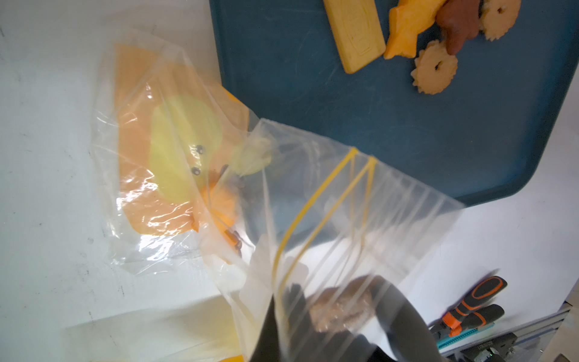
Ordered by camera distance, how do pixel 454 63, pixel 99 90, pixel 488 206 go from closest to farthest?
1. pixel 99 90
2. pixel 454 63
3. pixel 488 206

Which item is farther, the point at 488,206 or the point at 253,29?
the point at 488,206

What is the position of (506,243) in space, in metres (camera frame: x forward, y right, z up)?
(0.327, 0.354, -0.096)

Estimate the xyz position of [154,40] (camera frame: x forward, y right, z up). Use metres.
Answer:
(0.130, -0.086, 0.084)

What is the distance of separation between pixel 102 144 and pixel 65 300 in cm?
13.7

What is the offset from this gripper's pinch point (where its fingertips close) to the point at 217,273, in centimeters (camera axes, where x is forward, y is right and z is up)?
(10.5, -7.1, -3.6)

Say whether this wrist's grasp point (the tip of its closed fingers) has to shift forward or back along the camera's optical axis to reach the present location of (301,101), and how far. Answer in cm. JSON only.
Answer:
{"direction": "forward", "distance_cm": 6.9}

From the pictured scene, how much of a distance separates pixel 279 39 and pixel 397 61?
0.105m

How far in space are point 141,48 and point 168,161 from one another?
6.9 centimetres

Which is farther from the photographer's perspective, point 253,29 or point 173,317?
point 173,317

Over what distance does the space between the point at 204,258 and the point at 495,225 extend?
40.4 cm

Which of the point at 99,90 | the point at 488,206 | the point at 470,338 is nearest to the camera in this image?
the point at 99,90

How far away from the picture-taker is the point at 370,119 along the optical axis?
18.5cm

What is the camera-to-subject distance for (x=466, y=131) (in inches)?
8.67

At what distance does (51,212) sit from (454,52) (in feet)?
1.114

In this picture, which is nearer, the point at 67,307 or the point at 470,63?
the point at 67,307

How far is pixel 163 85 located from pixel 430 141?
0.245 meters

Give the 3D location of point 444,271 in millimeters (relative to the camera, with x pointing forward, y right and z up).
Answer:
(307, 237, -131)

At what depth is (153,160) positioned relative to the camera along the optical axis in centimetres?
14.4

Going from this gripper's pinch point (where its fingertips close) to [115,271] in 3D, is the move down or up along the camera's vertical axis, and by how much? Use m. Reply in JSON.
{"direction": "down", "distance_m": 0.023}

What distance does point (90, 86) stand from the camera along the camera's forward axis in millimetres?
129

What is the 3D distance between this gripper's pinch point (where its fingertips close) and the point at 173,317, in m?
0.180

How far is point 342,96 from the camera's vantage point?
172mm

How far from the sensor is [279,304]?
79 millimetres

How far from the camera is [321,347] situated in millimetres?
63

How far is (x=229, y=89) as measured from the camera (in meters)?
0.148

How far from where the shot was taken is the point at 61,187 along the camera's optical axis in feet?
0.470
